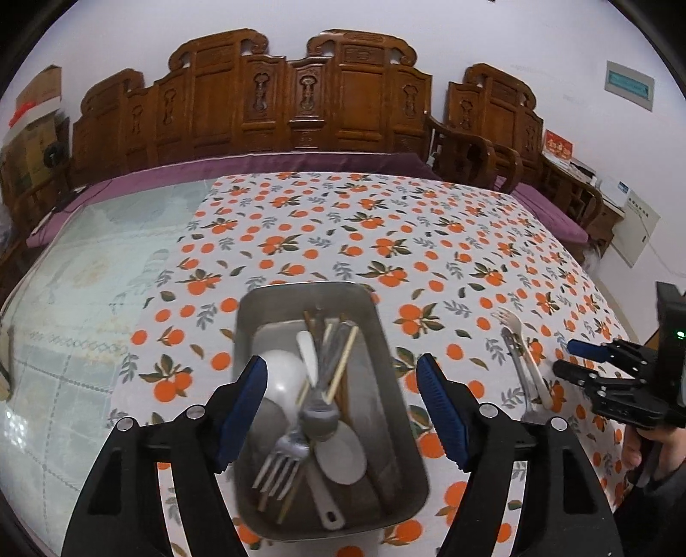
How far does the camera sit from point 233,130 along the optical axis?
3.240ft

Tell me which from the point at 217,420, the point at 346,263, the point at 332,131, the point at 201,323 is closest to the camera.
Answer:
the point at 217,420

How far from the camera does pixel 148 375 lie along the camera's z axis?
0.684ft

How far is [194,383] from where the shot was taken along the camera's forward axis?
0.703 feet

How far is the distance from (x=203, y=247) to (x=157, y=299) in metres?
0.114

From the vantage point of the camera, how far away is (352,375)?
0.238 meters

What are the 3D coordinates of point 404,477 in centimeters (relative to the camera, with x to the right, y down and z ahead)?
(5.0, 14.8, 16.8)

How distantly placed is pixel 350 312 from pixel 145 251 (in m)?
0.361

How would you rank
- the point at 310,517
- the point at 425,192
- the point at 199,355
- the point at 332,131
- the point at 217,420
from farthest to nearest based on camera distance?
the point at 332,131 → the point at 425,192 → the point at 199,355 → the point at 310,517 → the point at 217,420

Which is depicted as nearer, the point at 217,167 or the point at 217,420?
the point at 217,420

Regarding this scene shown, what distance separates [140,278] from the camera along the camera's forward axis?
30.7cm

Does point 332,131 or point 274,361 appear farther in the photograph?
point 332,131

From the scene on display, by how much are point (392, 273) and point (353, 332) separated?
0.128 meters

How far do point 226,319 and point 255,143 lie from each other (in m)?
1.083

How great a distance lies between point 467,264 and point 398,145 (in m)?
0.988

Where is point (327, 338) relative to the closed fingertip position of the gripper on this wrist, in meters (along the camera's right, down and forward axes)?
(-0.015, 0.012, 0.129)

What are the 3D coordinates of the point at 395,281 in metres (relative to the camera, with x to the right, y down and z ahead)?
(0.067, -0.013, 0.333)

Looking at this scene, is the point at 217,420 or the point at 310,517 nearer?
the point at 217,420

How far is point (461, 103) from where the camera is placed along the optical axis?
1.005 metres

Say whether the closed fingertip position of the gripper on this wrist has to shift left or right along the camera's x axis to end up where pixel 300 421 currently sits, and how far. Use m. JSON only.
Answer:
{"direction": "left", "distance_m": 0.032}

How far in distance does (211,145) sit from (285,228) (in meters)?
1.002

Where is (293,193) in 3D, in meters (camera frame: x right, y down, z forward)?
(-0.098, -0.198, 0.498)

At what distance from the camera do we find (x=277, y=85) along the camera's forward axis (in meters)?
0.903

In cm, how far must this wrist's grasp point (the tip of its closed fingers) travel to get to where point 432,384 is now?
5.3

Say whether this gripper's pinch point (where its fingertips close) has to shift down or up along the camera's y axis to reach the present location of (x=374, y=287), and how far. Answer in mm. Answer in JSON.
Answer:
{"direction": "up", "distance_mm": 40}

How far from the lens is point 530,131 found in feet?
3.455

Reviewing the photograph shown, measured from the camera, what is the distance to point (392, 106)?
100.9cm
